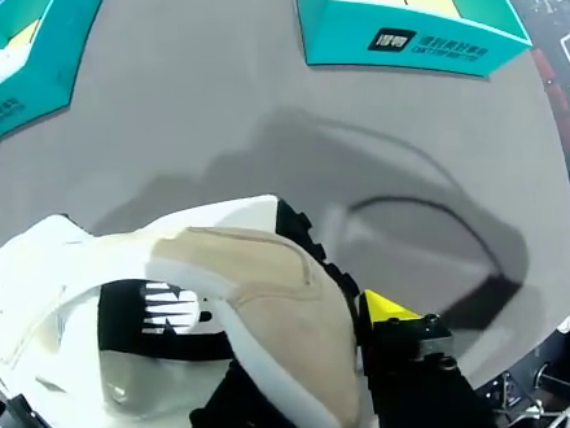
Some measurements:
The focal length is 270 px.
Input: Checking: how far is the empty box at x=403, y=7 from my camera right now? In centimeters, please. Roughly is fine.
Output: 23 cm
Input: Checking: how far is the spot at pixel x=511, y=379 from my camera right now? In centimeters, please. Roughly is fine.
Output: 105 cm
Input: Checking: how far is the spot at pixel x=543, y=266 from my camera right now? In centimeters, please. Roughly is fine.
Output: 37 cm
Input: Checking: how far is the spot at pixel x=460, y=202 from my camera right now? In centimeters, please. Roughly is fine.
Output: 37 cm
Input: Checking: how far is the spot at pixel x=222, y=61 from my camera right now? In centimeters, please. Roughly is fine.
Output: 35 cm
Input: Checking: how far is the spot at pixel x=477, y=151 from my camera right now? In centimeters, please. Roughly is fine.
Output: 37 cm
